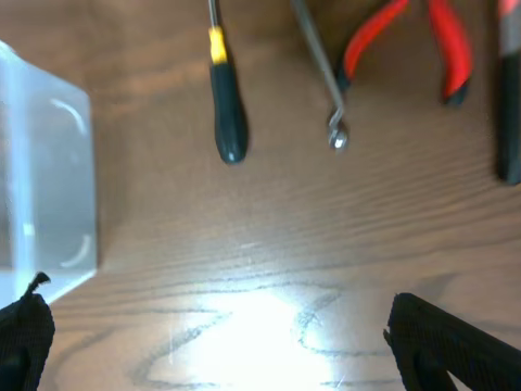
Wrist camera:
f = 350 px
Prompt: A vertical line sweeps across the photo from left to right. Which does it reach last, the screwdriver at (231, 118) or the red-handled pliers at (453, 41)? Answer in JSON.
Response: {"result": "the red-handled pliers"}

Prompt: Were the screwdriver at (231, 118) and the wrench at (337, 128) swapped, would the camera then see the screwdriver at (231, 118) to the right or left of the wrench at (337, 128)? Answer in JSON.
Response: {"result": "right"}

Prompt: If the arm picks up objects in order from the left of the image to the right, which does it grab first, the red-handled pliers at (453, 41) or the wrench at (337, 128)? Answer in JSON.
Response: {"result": "the wrench"}

